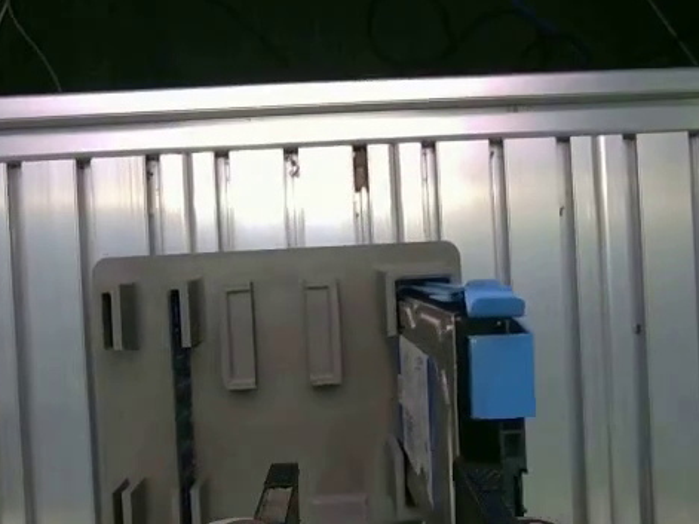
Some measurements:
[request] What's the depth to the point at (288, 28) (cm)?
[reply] 117.8 centimeters
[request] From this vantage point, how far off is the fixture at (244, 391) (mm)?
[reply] 330 millimeters
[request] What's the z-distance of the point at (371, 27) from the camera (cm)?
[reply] 118.3 centimeters
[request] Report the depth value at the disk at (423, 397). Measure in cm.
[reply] 23.8 centimeters
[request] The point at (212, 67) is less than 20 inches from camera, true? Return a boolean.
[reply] false
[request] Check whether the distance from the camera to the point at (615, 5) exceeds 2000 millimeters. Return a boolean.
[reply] false
